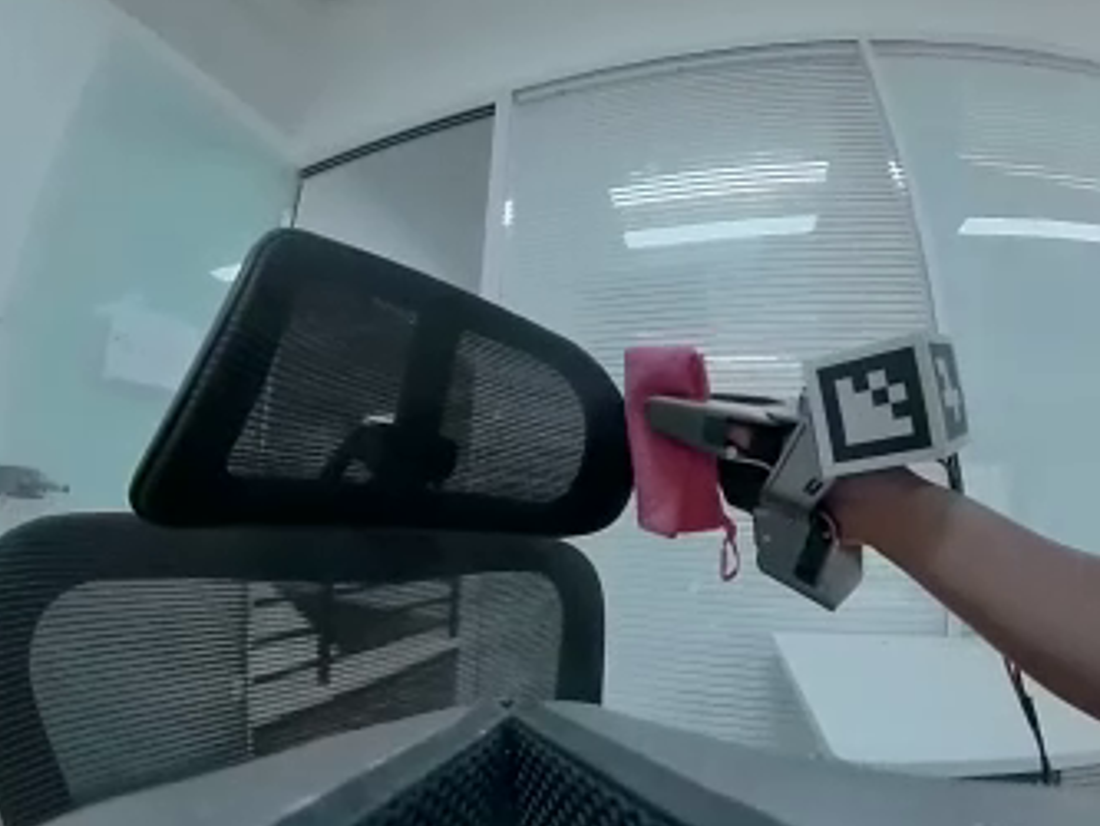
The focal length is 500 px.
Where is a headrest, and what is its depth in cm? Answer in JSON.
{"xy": [355, 388], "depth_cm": 27.8}
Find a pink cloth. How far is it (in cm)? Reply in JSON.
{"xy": [678, 484], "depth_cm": 34.3}
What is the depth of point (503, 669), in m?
0.41
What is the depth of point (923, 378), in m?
0.20
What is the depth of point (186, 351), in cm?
141.3
